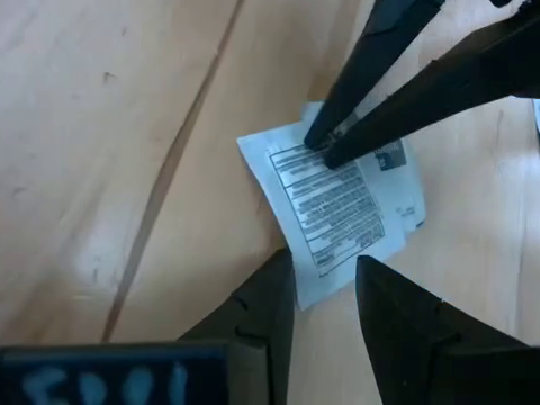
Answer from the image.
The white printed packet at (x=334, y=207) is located 2.5 centimetres from the end effector's fingertips.
